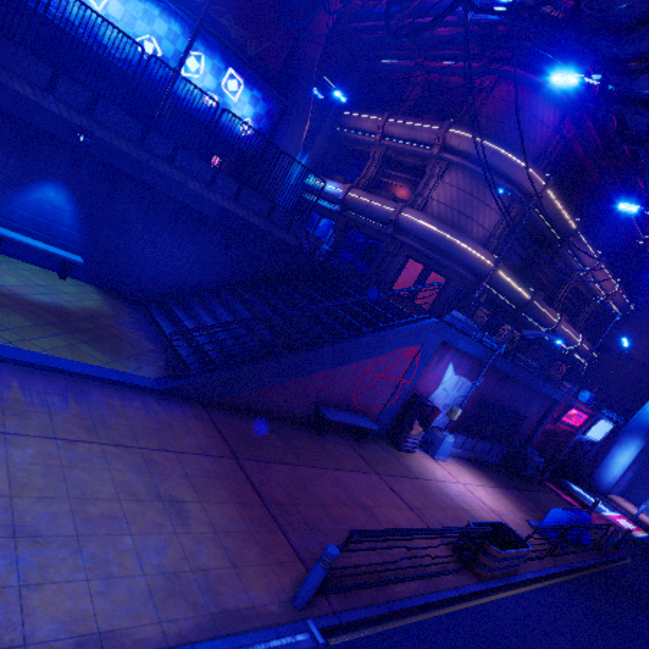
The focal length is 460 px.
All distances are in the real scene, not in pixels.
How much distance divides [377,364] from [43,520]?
1036cm

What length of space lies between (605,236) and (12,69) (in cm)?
3410

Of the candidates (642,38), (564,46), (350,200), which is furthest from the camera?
(350,200)

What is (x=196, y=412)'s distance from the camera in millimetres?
10711

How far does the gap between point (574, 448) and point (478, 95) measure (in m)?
23.5

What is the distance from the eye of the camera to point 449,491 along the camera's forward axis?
14.9 m

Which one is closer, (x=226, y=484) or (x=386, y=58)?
(x=226, y=484)

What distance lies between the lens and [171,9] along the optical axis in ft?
61.6

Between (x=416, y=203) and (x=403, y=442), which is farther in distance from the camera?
(x=416, y=203)

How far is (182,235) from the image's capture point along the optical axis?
52.6ft

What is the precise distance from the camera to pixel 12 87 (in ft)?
39.6

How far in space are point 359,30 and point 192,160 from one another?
18863 mm

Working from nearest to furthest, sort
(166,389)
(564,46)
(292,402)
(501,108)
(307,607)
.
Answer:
(307,607) → (166,389) → (292,402) → (564,46) → (501,108)

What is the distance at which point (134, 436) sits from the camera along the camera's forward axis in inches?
334

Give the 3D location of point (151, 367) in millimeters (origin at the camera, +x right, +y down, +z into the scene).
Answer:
(-4320, 1115, 11493)

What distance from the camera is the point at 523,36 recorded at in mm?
21053

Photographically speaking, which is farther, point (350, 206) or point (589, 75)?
point (350, 206)

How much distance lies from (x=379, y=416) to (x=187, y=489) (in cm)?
898

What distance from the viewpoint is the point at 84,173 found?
13.7 m

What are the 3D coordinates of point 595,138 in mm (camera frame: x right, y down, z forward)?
(13788, -9365, 24041)

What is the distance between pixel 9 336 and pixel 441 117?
24.6 m

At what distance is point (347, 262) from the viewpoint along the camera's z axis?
28.4 meters

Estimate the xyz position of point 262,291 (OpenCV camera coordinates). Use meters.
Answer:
(-2.33, -1.19, 17.50)
